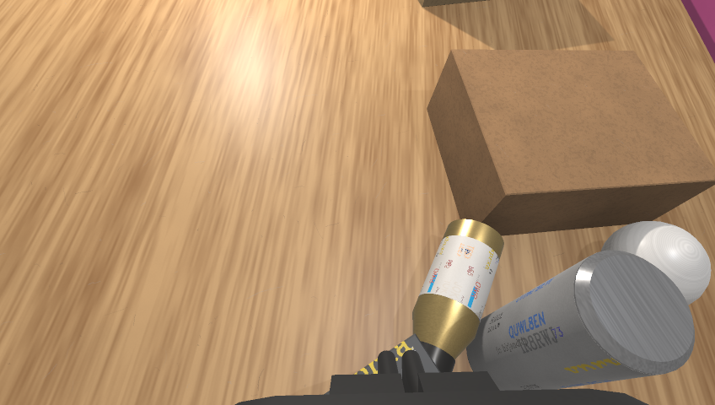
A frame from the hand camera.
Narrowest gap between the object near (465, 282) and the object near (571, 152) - 0.8 cm
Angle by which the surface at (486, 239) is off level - 9°
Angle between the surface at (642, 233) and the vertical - 40°
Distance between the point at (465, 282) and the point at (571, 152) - 12.6 cm
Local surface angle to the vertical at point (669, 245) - 67°
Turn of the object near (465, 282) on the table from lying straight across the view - 64°
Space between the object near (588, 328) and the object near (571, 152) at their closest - 6.3 cm
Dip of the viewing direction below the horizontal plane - 60°
